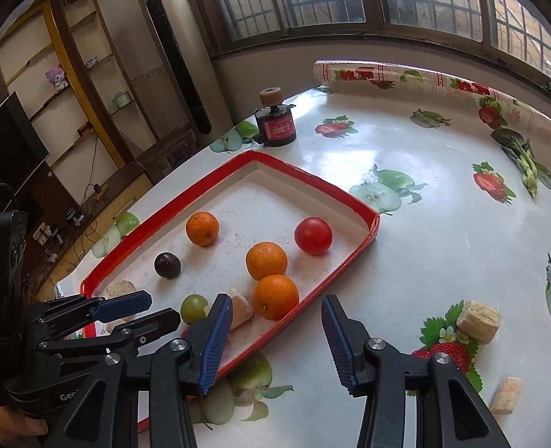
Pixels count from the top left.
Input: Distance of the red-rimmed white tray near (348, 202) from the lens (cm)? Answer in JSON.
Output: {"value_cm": 21.3}
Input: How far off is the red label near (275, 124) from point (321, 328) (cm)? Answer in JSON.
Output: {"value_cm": 28.9}
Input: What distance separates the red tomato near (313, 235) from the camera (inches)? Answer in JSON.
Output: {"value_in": 7.6}
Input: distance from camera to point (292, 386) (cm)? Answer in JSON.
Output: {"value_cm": 13.8}
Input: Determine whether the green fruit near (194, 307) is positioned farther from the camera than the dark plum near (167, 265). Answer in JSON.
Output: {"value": false}
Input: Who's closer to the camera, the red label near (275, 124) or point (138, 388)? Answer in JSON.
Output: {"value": "point (138, 388)"}
